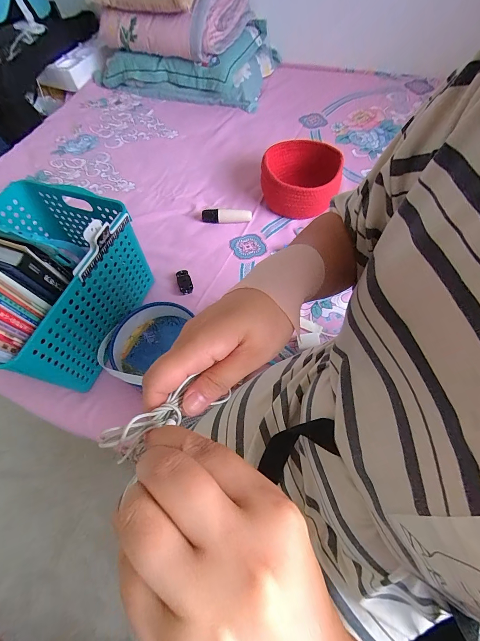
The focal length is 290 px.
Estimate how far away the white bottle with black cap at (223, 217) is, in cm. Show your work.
Edges: (201, 216), (252, 216)
Physical size ≈ 13.9 cm
Size in the image = 252 - 201 = 51 px
Distance = focal length × physical size / size in the image = 290 × 13.9 / 51 = 79.0 cm
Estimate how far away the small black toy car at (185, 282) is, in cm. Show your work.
Edges: (180, 270), (188, 294)
Physical size ≈ 6.2 cm
Size in the image = √((188 - 180)² + (294 - 270)²) = 25 px
Distance = focal length × physical size / size in the image = 290 × 6.2 / 25 = 71.9 cm
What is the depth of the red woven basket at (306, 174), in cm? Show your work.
Edges: (260, 178), (342, 178)
Physical size ≈ 21.9 cm
Size in the image = 342 - 260 = 82 px
Distance = focal length × physical size / size in the image = 290 × 21.9 / 82 = 77.5 cm
